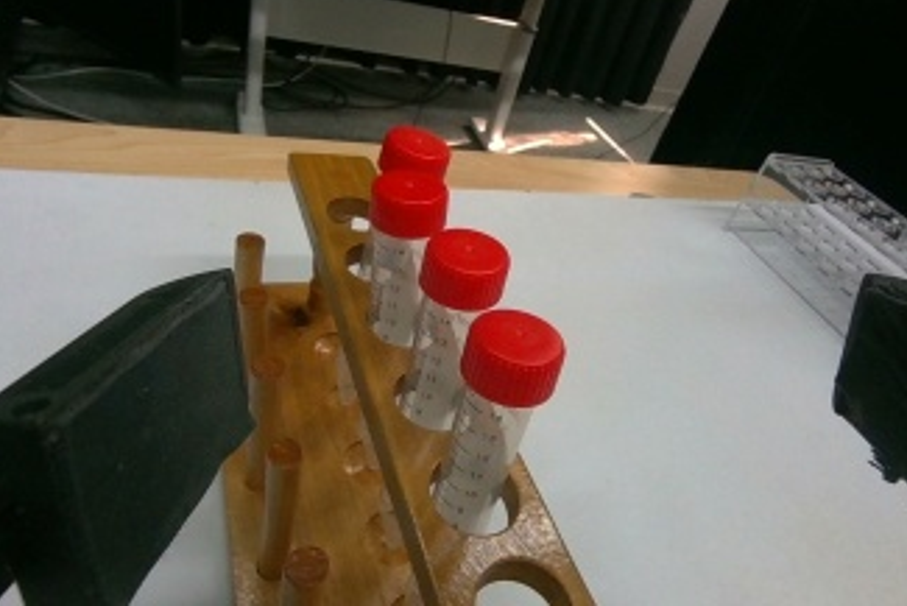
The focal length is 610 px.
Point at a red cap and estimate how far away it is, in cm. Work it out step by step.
Pixel: (514, 350)
Edge pixels: (468, 343), (558, 373)
Size in the image = sqrt((558 - 468)^2 + (373 - 343)^2) = 95 px
Physical size ≈ 1.9 cm
Depth = focal length * physical size / size in the image = 610 * 1.9 / 95 = 12.2 cm
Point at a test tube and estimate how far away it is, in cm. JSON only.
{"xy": [467, 263], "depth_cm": 14.2}
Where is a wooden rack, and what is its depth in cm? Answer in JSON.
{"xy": [428, 565], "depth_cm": 13.1}
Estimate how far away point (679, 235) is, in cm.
48.8
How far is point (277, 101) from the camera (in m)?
1.818
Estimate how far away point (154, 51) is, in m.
1.459
